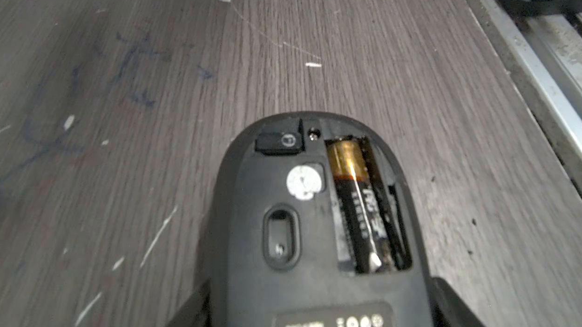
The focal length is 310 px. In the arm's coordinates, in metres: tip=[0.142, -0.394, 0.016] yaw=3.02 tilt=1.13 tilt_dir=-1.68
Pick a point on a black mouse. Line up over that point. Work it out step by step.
Black mouse: pixel (316, 230)
Where the gripper would land: (318, 297)
Offset right in the image ≈ 0.000 m
Offset up in the image ≈ 0.010 m
Image right, in the arm's axes = (cos(yaw), sin(yaw)) = (cos(3.02), sin(3.02)) = (-0.993, 0.121)
Image up, in the arm's axes = (-sin(yaw), cos(yaw)) = (-0.121, -0.993)
Move = offset right × image right + offset up × image up = 0.000 × (-0.993, 0.121) + 0.010 × (-0.121, -0.993) = (-0.001, -0.010) m
New position = tip + move = (0.142, -0.394) + (-0.001, -0.010) = (0.141, -0.404) m
Distance to move = √((-0.001)² + (-0.010)²) = 0.010 m
Lined up before the move (within 0.02 m)? 0.010 < 0.02, so yes
